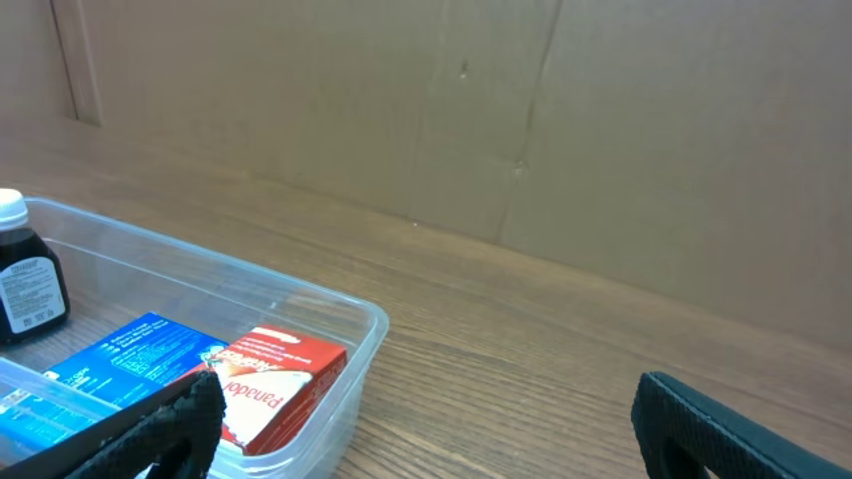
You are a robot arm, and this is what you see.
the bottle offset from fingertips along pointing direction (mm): 201
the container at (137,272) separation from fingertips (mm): 326
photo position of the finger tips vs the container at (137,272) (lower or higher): lower
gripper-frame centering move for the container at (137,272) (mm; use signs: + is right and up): [-223, -92]
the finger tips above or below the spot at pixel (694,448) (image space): above
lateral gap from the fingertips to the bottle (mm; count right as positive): -294
